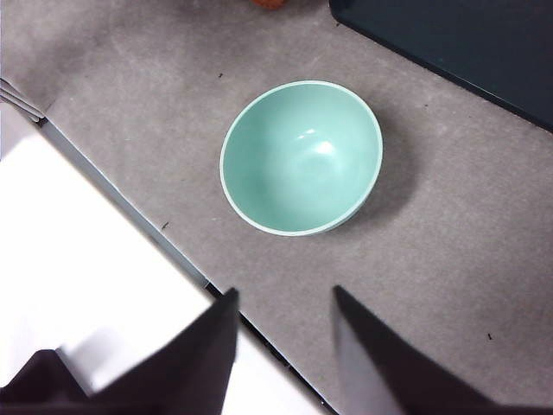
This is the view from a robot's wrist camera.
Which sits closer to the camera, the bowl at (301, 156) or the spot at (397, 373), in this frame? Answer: The spot at (397, 373)
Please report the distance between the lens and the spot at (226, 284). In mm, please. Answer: 324mm
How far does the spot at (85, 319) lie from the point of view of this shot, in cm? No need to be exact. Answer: 35cm
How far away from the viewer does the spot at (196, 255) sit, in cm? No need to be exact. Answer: 34cm
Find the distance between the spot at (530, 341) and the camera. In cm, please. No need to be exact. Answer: 25cm
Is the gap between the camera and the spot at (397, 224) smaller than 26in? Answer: Yep
